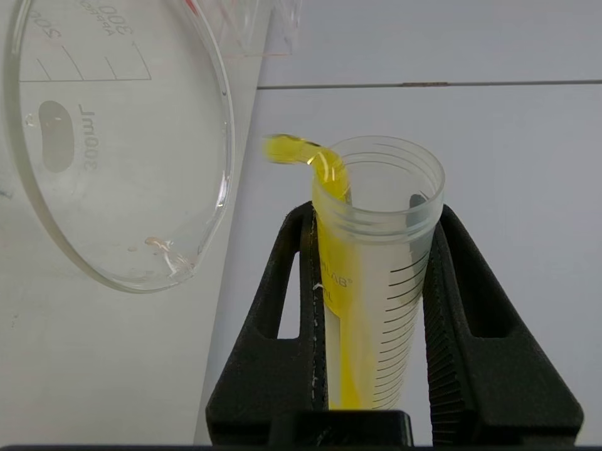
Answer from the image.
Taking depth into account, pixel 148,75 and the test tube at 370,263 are 22.9 cm apart.
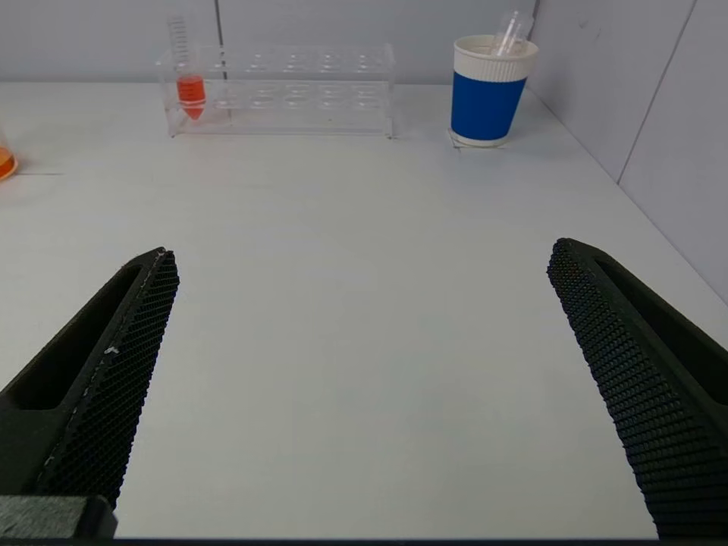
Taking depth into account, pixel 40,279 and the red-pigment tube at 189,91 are 26.2 cm apart.
